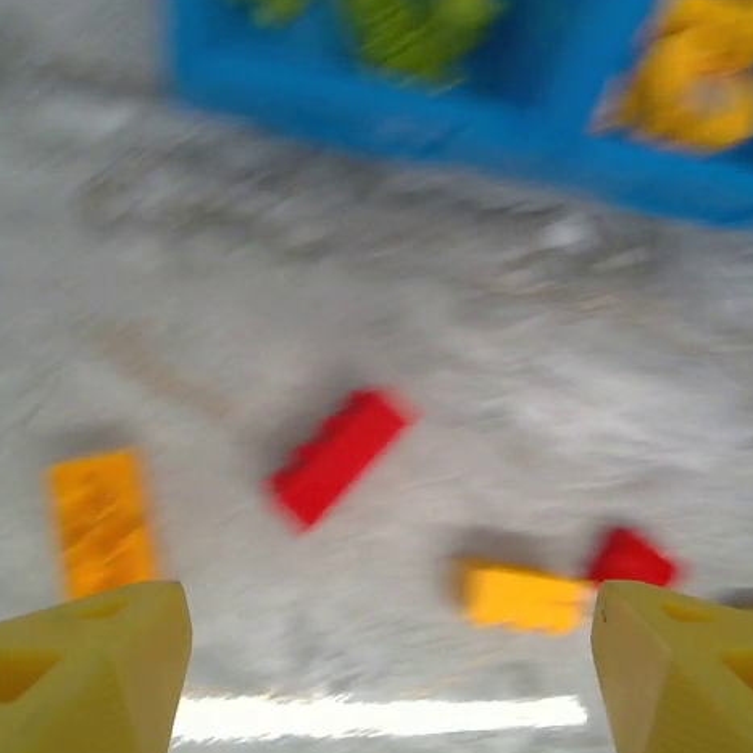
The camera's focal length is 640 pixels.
To move the yellow brick near column 526, row 599 farther from the frame's centre, would a right or left pan of the camera help?

Left.

A hand sweeping in sideways from the left side of the frame would come level with which one first, the red block near column 350, row 440 or the yellow brick near column 526, row 599?

The red block.

